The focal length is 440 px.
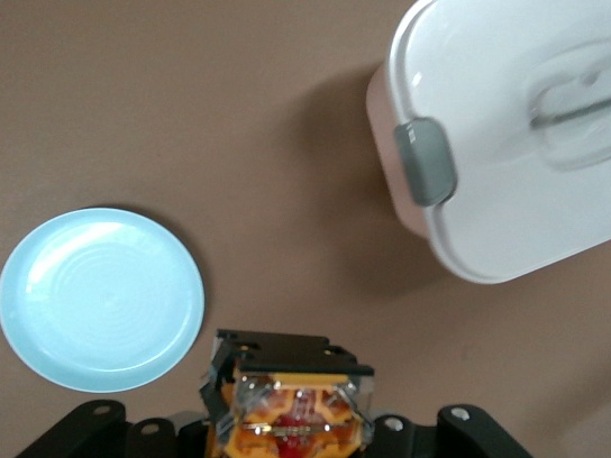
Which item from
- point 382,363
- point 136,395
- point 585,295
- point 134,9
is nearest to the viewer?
point 134,9

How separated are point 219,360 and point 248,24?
1.335ft

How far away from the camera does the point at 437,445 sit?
0.339ft

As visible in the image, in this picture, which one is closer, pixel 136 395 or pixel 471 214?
pixel 471 214

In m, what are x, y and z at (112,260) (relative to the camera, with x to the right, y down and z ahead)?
(-0.189, 0.032, 0.435)

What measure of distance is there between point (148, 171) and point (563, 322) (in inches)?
21.18

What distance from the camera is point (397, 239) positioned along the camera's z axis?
19.49 inches

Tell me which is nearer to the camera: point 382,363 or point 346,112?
point 346,112

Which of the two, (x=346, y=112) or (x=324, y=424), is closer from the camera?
(x=324, y=424)

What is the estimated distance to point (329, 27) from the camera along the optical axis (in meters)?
0.453

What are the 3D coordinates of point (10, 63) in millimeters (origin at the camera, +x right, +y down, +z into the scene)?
(-266, -150, 408)

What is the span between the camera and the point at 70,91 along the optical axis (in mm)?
419

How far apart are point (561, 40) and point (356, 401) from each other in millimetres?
360

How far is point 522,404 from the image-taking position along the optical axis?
0.556 meters

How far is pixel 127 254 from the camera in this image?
43.7 centimetres

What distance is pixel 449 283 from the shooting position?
51.4 centimetres

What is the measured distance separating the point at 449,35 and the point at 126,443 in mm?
326

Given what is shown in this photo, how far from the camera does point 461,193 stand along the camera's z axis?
33.6 centimetres

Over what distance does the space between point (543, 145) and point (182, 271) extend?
0.351 metres

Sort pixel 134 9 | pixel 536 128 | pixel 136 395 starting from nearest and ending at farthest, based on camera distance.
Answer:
pixel 536 128
pixel 134 9
pixel 136 395

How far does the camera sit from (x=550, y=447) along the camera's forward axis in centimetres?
57.3

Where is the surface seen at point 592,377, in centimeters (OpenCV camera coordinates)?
(39.5, 20.5, 57.1)

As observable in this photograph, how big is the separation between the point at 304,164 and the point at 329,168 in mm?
27
